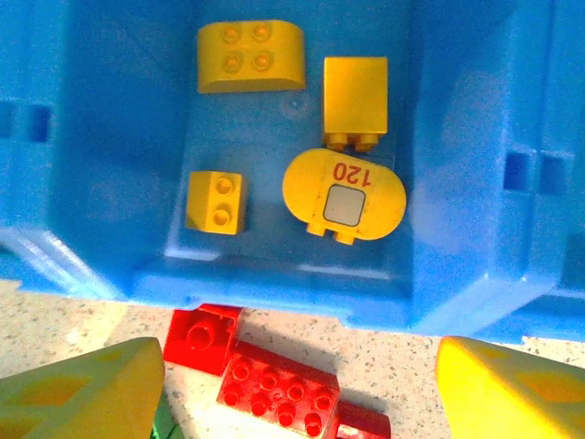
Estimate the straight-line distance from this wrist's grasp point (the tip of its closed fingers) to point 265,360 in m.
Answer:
0.118

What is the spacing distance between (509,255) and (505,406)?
0.167ft

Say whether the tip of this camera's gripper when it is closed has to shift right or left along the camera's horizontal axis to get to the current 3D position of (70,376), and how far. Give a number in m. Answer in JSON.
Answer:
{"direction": "left", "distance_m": 0.046}

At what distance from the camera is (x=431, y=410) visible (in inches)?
8.51

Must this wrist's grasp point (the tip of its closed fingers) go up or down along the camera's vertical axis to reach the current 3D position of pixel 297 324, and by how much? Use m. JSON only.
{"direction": "down", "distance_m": 0.027}

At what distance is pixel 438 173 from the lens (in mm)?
147

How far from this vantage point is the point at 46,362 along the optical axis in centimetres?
22.0

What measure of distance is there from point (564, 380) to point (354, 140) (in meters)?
0.145

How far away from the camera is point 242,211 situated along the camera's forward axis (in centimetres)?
19.8

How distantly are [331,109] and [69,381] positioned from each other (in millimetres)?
155

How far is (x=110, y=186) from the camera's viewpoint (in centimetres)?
13.8

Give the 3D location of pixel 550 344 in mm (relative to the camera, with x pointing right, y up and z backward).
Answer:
(156, -73, -214)

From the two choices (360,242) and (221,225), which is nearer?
(221,225)

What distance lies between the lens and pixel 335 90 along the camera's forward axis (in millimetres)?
180

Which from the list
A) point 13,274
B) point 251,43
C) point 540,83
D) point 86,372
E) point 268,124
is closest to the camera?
point 86,372

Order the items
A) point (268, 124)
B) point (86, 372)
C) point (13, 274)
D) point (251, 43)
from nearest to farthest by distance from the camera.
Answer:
point (86, 372), point (13, 274), point (251, 43), point (268, 124)

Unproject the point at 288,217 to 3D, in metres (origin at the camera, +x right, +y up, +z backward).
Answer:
(-0.003, 0.004, -0.212)

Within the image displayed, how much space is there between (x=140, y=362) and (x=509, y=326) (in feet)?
0.508

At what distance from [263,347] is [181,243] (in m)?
0.080

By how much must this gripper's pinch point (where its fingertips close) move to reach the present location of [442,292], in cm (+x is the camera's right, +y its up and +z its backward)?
(5.3, 0.9, -3.7)

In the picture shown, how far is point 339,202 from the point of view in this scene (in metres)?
0.179

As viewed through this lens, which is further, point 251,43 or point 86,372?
point 251,43

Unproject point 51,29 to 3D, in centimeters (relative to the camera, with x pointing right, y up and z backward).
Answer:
(-7.1, 5.7, -10.4)

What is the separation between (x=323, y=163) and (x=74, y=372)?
0.136 metres

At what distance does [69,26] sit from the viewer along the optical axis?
0.107 m

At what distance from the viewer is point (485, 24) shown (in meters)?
0.119

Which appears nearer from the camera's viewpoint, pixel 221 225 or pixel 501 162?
pixel 501 162
